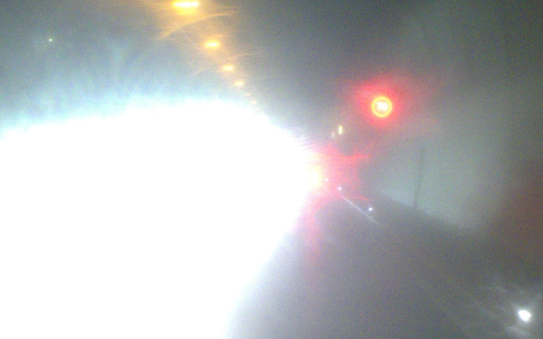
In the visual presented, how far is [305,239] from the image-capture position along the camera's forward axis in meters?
34.8

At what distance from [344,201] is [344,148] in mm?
1319

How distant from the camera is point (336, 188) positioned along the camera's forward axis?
1370 inches

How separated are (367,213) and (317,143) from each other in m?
2.12

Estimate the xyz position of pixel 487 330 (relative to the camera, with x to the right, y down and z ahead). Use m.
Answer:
(1.89, 1.40, 12.34)

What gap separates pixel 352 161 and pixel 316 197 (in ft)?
4.10

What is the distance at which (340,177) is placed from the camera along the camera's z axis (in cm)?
3494

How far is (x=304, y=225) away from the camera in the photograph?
34.9m

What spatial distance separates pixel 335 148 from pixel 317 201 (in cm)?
139

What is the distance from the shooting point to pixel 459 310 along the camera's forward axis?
543 inches

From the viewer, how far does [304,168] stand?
34.9 m

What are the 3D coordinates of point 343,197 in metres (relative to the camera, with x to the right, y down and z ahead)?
(1.76, 0.68, 34.73)

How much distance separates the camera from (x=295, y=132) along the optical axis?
34.9m

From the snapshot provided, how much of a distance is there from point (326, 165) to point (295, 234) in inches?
72.8

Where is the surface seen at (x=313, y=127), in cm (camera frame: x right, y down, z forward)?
(103, -103, 3483)

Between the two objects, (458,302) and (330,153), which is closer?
(458,302)

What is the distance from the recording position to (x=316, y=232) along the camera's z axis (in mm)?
34900

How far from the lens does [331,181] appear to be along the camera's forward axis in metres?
34.8

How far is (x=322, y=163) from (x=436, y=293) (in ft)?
63.4
